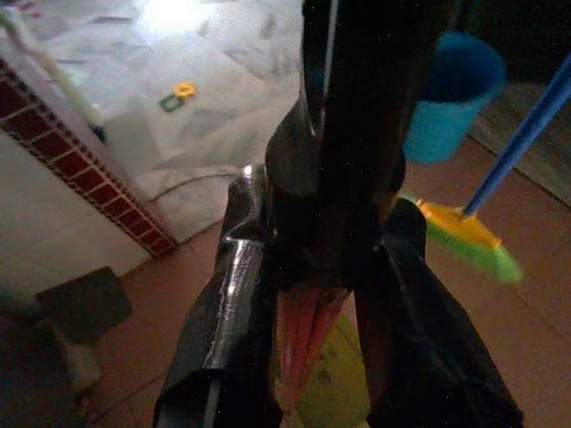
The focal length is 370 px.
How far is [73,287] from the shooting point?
87.9 centimetres

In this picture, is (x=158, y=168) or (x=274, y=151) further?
(x=158, y=168)

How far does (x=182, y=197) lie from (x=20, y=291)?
17.54 inches

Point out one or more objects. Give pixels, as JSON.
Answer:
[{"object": "blue plastic bucket", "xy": [451, 103]}]

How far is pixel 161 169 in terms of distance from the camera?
1123 mm

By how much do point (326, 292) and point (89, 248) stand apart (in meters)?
0.886

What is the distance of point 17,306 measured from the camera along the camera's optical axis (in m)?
0.804

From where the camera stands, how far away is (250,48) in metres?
1.332

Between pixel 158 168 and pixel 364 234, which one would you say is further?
pixel 158 168

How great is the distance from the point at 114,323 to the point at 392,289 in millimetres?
977

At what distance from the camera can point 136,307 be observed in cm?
91.8

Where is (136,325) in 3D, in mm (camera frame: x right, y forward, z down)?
(-372, 895, 273)

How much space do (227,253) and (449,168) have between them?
1.013 metres

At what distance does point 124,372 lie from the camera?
0.850 meters

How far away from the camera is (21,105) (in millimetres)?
534

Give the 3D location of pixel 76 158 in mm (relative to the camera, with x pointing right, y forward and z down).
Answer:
(-376, 642, -102)

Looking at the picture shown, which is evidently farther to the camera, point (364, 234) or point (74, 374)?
point (74, 374)

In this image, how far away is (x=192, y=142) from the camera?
1159 mm
